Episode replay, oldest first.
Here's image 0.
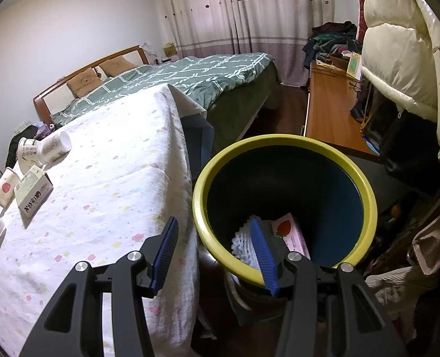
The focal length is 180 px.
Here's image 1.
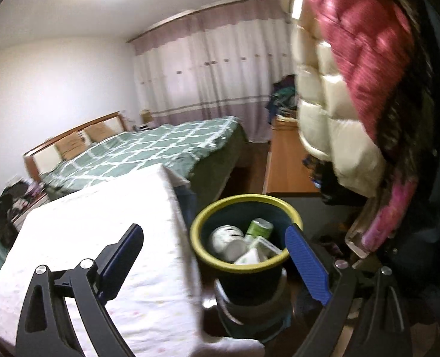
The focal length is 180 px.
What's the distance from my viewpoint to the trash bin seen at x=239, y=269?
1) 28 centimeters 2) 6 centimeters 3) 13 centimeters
1) 28 centimeters
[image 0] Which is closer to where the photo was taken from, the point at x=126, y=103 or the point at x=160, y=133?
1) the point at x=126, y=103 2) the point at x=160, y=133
2) the point at x=160, y=133
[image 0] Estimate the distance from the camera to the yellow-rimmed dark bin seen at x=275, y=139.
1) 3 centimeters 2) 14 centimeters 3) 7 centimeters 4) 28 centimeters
4) 28 centimeters
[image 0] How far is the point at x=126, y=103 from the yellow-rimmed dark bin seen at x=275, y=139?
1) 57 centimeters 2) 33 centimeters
2) 33 centimeters
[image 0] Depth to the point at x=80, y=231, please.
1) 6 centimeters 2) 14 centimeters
2) 14 centimeters
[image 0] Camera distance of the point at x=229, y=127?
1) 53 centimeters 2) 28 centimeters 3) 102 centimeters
3) 102 centimeters
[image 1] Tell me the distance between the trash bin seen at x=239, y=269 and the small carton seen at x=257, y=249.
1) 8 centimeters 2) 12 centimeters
2) 12 centimeters
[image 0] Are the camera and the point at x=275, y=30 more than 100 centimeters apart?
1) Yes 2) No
1) Yes
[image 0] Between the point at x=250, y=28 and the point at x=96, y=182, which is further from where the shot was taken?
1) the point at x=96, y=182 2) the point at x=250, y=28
2) the point at x=250, y=28
